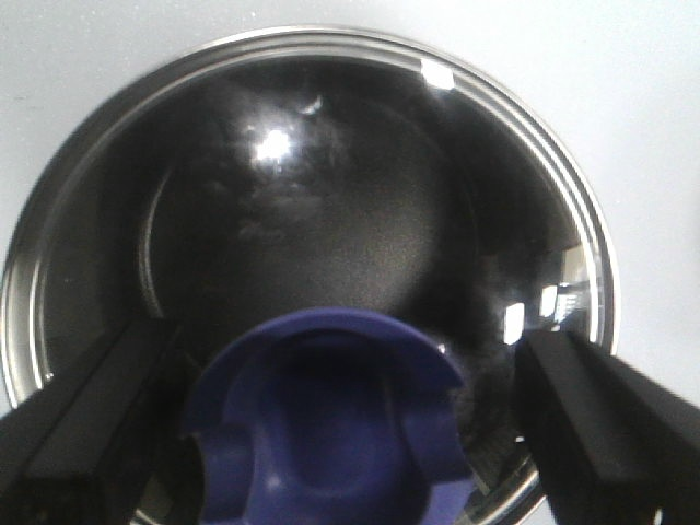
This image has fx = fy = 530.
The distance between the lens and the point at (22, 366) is 142 mm.
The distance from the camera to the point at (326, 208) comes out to 225 mm.
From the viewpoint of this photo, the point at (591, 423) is 81 mm away.
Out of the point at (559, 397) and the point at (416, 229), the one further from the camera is the point at (416, 229).
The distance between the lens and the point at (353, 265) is 231 mm.
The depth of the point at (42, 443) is 73 mm.
